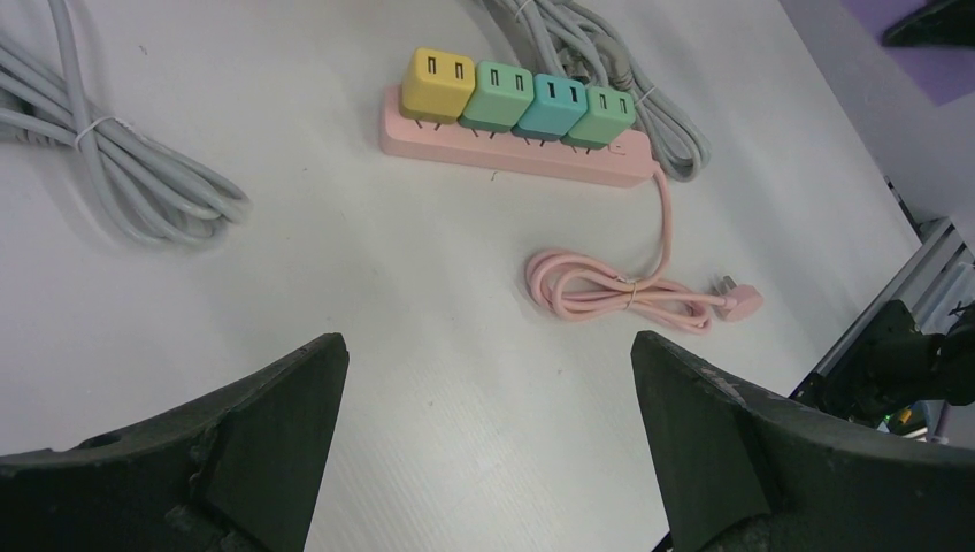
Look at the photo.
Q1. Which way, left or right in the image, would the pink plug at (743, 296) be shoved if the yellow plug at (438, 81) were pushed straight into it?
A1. right

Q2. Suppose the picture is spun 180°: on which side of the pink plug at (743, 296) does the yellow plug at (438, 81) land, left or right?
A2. right

